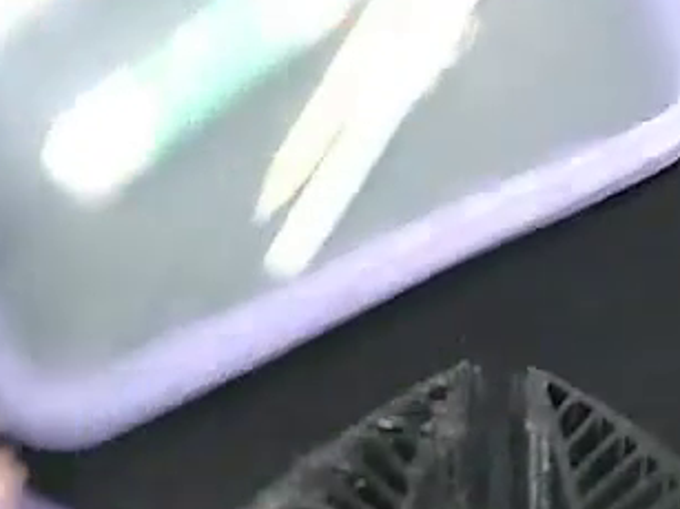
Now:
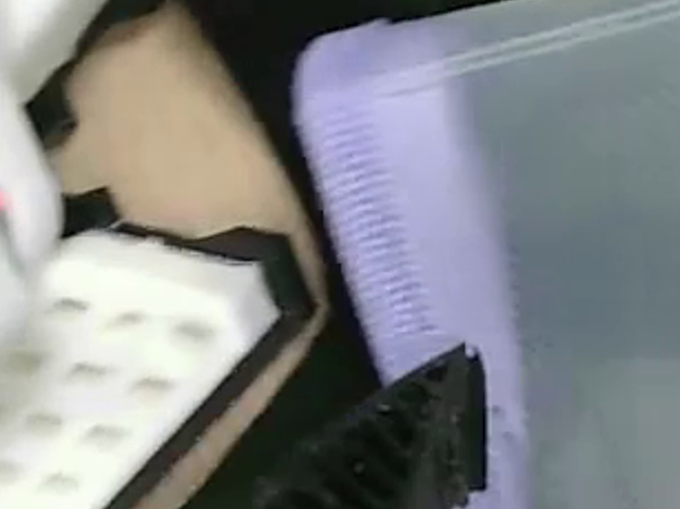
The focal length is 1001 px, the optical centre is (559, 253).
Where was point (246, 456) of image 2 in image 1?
out of view
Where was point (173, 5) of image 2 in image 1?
out of view
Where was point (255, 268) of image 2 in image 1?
out of view
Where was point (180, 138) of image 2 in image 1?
out of view
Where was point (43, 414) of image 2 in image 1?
out of view
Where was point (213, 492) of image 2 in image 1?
out of view
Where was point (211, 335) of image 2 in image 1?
out of view
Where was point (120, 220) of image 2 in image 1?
out of view
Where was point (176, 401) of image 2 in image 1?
out of view
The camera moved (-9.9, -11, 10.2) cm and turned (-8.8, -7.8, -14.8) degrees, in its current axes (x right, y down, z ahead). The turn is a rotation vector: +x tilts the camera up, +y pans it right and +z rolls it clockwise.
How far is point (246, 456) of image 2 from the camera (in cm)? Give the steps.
Same point in image 1: out of view, so can't triangulate
Estimated depth ~ 17.5 cm
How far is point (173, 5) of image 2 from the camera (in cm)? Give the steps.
Same point in image 1: out of view, so can't triangulate
Estimated depth ~ 14.9 cm
